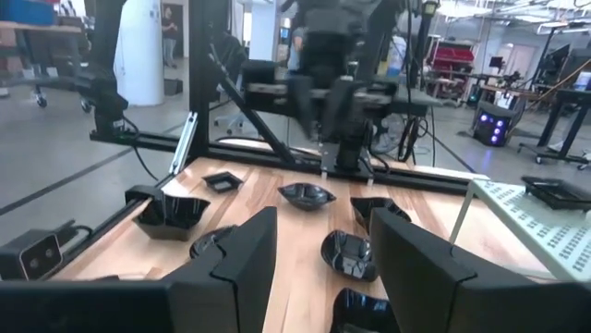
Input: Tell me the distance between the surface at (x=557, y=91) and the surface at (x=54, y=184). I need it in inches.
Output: approx. 208.2 inches
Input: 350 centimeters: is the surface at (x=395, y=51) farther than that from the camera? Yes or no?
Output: no
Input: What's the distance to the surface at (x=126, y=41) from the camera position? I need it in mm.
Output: approx. 3572 millimeters
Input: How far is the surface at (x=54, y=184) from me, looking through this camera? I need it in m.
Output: approx. 2.066 meters
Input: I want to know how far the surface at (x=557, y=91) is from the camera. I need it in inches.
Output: approx. 144.5 inches
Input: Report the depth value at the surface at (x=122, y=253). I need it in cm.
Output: approx. 39.5 centimeters
